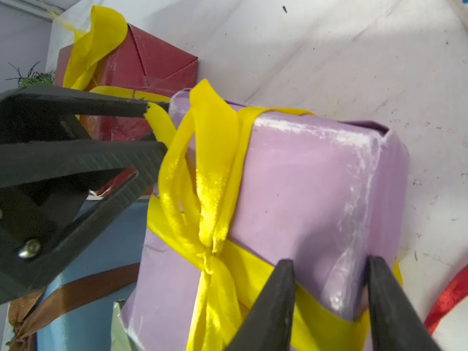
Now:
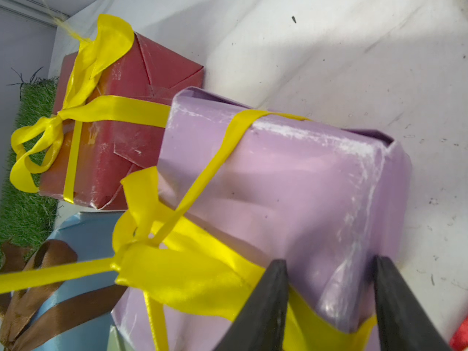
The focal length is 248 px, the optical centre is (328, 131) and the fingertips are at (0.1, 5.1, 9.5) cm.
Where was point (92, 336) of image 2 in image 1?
[96, 316]
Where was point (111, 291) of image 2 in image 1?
[114, 274]
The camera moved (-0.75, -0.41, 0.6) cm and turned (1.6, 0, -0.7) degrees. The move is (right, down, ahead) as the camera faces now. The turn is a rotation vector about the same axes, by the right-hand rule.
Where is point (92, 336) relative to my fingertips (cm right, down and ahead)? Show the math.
Same point in image 1: (96, 316)
Lens distortion: small, but non-square pixels can throw off triangulation
Depth by eye ≈ 18.3 cm
Right of the camera ≈ -17.5 cm
Down from the camera ≈ 14.2 cm
Offset = (right, down, depth) − fingertips = (-17.5, 14.2, 18.3) − (0.1, 5.1, 9.5) = (-17.6, 9.1, 8.8) cm
Between the fingers? no
